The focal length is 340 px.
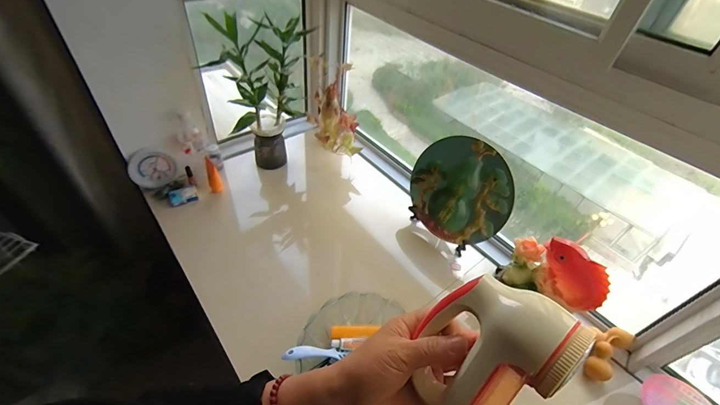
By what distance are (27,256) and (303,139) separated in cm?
89.4

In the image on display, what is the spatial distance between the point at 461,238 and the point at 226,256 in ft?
2.297

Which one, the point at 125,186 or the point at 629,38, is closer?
the point at 629,38

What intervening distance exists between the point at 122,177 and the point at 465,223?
1158 mm

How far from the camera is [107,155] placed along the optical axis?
3.647 ft

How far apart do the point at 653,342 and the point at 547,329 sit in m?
0.721

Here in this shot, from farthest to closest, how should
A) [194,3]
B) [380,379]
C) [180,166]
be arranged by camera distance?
[180,166]
[194,3]
[380,379]

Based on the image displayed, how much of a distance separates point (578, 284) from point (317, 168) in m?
0.937

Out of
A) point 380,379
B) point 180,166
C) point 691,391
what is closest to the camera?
point 380,379

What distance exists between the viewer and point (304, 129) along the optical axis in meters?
1.294

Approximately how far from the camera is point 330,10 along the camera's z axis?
3.439ft

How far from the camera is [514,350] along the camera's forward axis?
0.739 feet

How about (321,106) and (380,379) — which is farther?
(321,106)

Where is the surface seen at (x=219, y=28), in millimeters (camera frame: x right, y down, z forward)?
(-370, -460, 887)

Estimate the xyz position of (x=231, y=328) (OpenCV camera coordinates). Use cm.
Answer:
(-39.5, 38.8, 103.0)

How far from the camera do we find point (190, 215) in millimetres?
999

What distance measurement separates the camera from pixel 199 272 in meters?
1.014

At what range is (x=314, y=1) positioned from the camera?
1047 mm

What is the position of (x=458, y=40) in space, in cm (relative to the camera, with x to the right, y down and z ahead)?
(35.2, -57.9, 119.6)

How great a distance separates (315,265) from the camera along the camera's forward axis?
5.275 ft

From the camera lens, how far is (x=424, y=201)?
3.160 ft

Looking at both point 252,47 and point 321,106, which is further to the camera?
point 321,106

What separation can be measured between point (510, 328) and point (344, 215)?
4.286 ft
